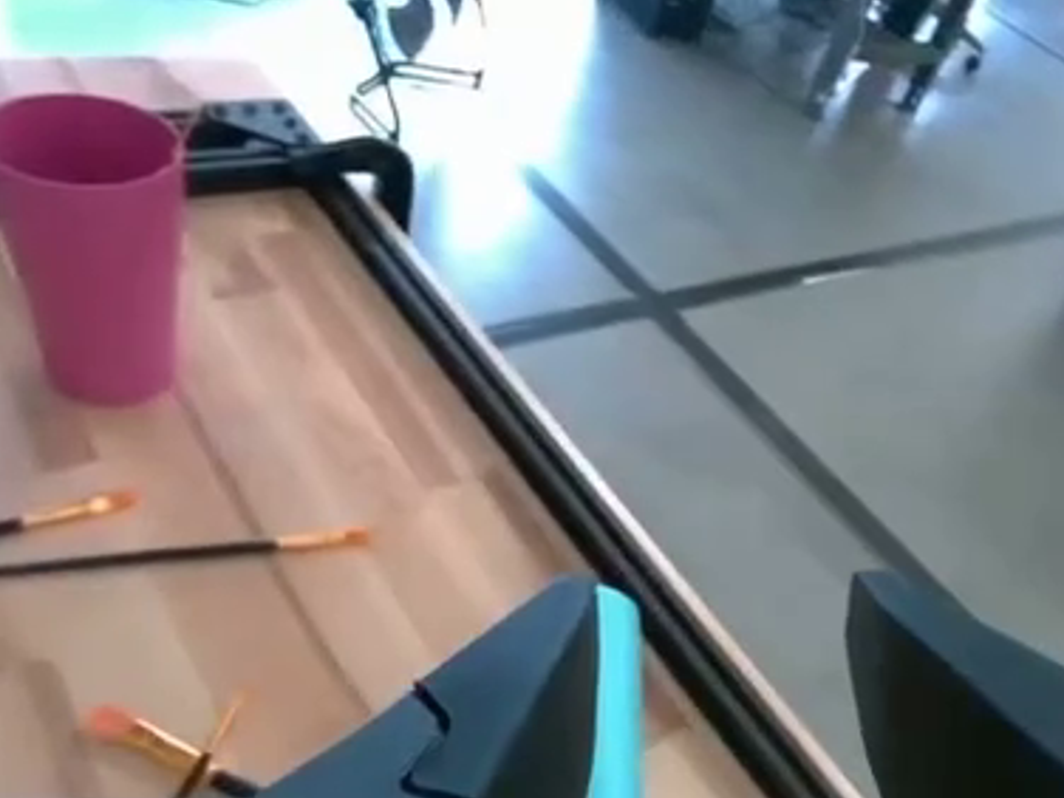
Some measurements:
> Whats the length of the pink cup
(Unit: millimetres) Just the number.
139
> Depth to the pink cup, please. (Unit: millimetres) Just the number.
417
